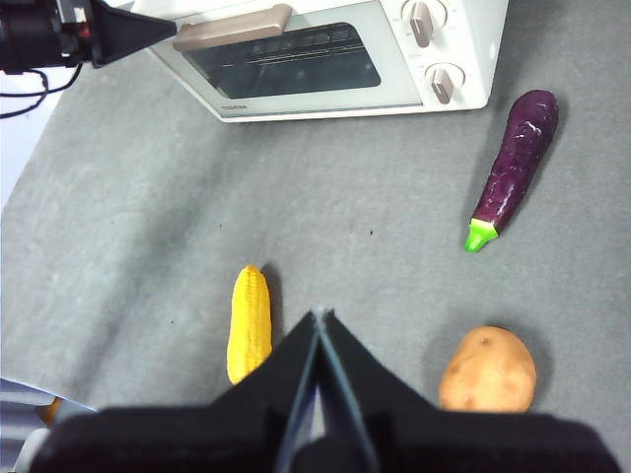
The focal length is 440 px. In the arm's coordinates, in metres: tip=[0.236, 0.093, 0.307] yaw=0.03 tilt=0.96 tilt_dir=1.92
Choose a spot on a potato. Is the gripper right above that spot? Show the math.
Potato: pixel (489, 376)
Going straight down, the gripper lands at: (468, 431)
Gap right in the image ≈ 0.028 m
Gap up in the image ≈ 0.030 m
Image right, in the arm's axes = (cos(yaw), sin(yaw)) = (cos(0.03), sin(0.03)) = (1.000, 0.030)
Image up, in the arm's axes = (-sin(yaw), cos(yaw)) = (-0.030, 1.000)
Move = gap right × image right + gap up × image up = 0.028 × (1.000, 0.030) + 0.030 × (-0.030, 1.000) = (0.027, 0.031) m
New position = tip + move = (0.236, 0.093) + (0.027, 0.031) = (0.263, 0.124) m
Distance to move = √(0.027² + 0.031²) = 0.041 m
Lined up (within 0.02 m)? 0.041 ≥ 0.02, so no
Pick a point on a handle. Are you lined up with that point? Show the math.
Handle: pixel (263, 24)
Going straight down, the gripper lands at: (468, 431)
Gap right in the image ≈ -0.097 m
Gap up in the image ≈ 0.311 m
Image right, in the arm's axes = (cos(yaw), sin(yaw)) = (cos(0.03), sin(0.03)) = (1.000, 0.030)
Image up, in the arm's axes = (-sin(yaw), cos(yaw)) = (-0.030, 1.000)
Move = gap right × image right + gap up × image up = -0.097 × (1.000, 0.030) + 0.311 × (-0.030, 1.000) = (-0.106, 0.308) m
New position = tip + move = (0.236, 0.093) + (-0.106, 0.308) = (0.130, 0.401) m
Distance to move = √((-0.106)² + 0.308²) = 0.326 m
Lined up (within 0.02 m)? 0.326 ≥ 0.02, so no
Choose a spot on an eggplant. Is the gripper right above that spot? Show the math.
Eggplant: pixel (533, 115)
Going straight down, the gripper lands at: (468, 431)
Gap right in the image ≈ 0.107 m
Gap up in the image ≈ 0.256 m
Image right, in the arm's axes = (cos(yaw), sin(yaw)) = (cos(0.03), sin(0.03)) = (1.000, 0.030)
Image up, in the arm's axes = (-sin(yaw), cos(yaw)) = (-0.030, 1.000)
Move = gap right × image right + gap up × image up = 0.107 × (1.000, 0.030) + 0.256 × (-0.030, 1.000) = (0.099, 0.259) m
New position = tip + move = (0.236, 0.093) + (0.099, 0.259) = (0.335, 0.352) m
Distance to move = √(0.099² + 0.259²) = 0.277 m
Lined up (within 0.02 m)? 0.277 ≥ 0.02, so no
